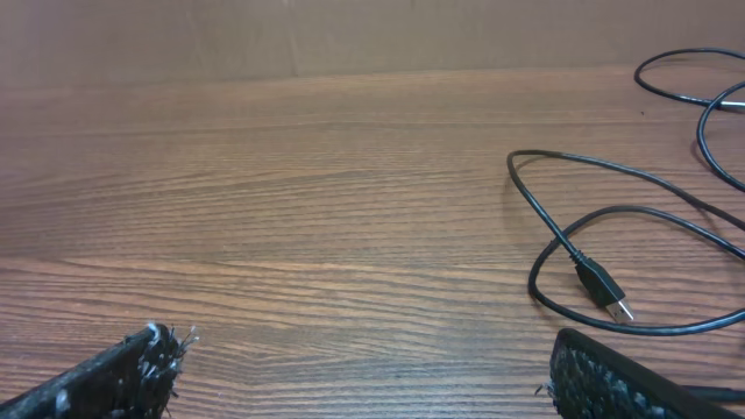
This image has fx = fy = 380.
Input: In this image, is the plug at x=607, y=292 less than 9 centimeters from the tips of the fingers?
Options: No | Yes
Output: No
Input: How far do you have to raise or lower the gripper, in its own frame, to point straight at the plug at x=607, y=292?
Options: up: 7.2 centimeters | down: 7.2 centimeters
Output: down: 7.2 centimeters
